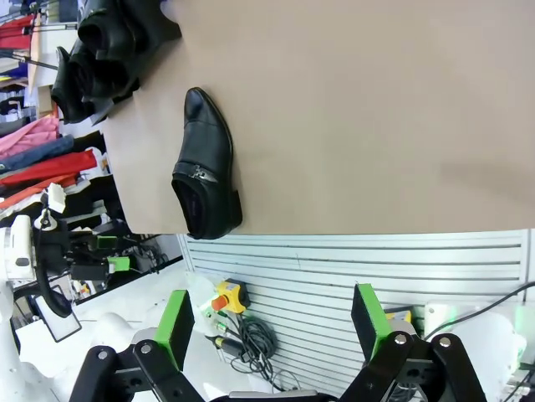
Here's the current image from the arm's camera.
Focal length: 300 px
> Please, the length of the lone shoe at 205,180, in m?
0.270m
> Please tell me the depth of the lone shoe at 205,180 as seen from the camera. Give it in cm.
49.4cm
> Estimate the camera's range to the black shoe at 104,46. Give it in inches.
18.4in
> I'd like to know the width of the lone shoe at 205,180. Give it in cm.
10.3cm
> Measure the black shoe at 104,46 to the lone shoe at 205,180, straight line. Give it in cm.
33.7cm
